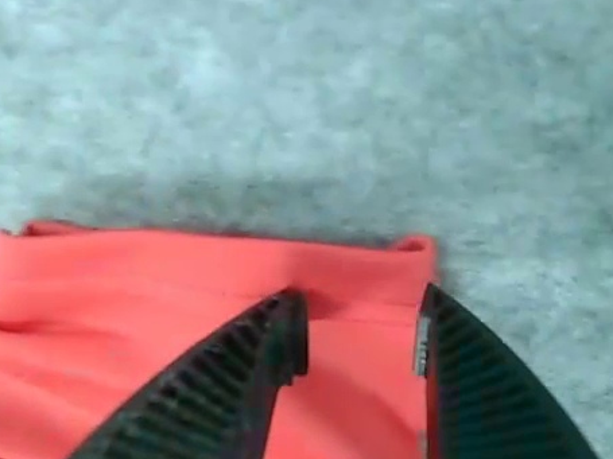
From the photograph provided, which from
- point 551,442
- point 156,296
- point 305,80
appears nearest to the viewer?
point 551,442

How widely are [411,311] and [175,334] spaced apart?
54mm

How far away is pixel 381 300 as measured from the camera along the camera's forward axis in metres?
0.13

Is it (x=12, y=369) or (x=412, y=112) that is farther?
(x=12, y=369)

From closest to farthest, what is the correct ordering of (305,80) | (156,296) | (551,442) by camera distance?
1. (551,442)
2. (305,80)
3. (156,296)

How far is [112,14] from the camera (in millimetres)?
112

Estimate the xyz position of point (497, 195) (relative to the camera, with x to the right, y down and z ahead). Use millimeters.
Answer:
(39, -7, 123)

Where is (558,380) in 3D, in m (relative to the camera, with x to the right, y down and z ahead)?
(0.062, 0.037, 0.147)

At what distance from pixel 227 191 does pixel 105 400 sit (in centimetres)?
6.3

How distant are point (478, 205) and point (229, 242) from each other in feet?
0.17

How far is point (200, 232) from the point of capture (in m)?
0.13

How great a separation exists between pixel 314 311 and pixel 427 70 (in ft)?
0.19

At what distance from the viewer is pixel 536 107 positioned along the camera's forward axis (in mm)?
112

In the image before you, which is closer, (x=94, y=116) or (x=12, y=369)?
(x=94, y=116)

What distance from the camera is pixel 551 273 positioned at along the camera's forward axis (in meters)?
0.13

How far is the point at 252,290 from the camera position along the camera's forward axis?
5.31 inches

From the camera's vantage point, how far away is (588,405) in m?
0.15

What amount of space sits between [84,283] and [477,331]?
85 mm

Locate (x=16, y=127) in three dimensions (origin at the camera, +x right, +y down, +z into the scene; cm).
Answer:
(-5.7, -2.0, 12.6)

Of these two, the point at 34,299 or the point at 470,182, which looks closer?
the point at 470,182

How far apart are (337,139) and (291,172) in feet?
0.04

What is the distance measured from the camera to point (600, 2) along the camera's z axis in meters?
0.10

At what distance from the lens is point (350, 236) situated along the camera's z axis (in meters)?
0.13
